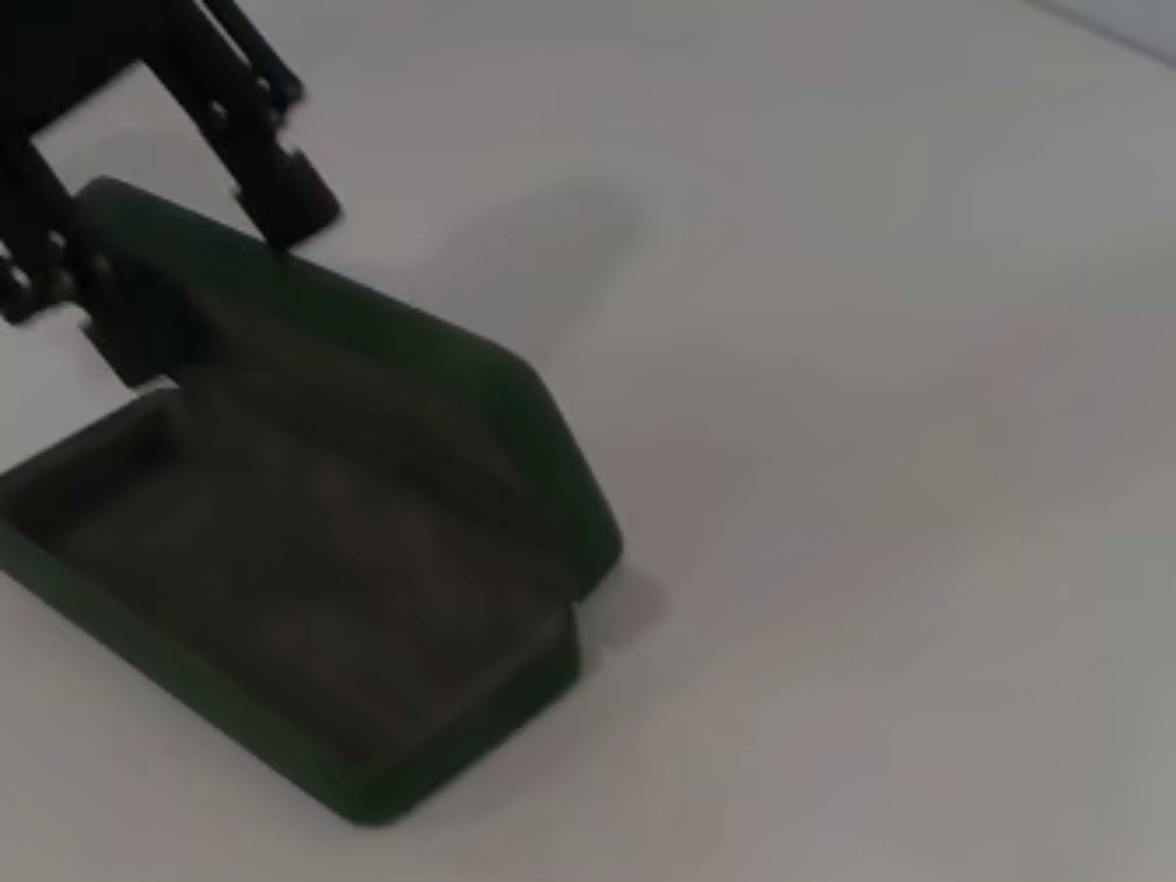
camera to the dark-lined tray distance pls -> 491 mm
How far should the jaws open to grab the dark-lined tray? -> 101 mm
